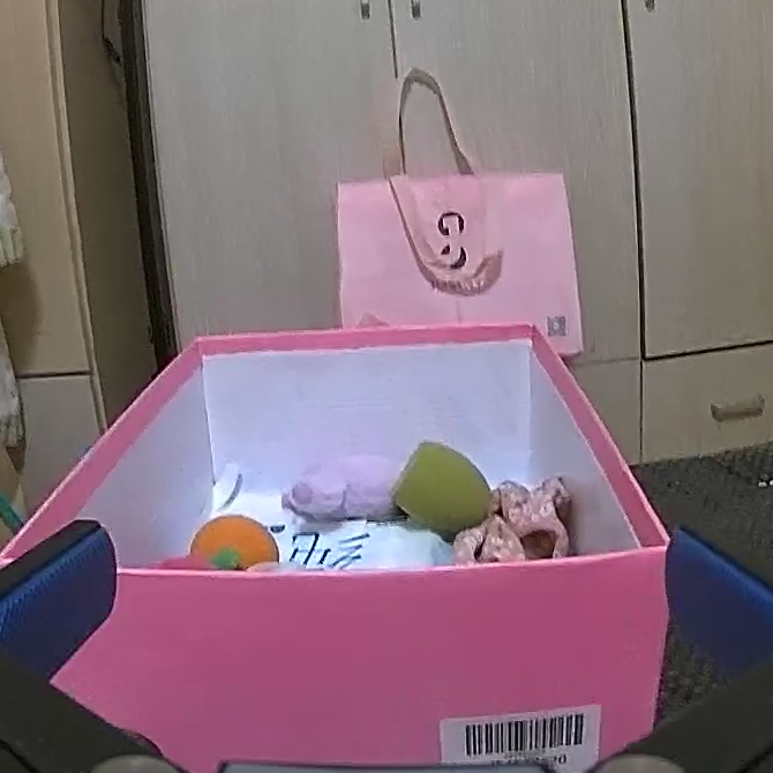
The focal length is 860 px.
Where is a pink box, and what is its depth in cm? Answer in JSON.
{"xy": [372, 655], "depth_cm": 23.5}
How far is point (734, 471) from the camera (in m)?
0.523
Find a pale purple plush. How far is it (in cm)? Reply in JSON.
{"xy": [343, 485], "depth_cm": 43.8}
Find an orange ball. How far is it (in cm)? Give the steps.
Location: (233, 542)
Opposite edges: (190, 541), (275, 541)
Apparent span = 275 - 190 = 85 px
Actual span ≈ 3.9 cm
Distance from the camera = focal length · actual span / apparent span = 860 · 3.9 / 85 = 39.5 cm
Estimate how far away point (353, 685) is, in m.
0.238
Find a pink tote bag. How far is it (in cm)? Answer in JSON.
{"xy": [458, 252], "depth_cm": 113.9}
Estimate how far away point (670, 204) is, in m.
1.264
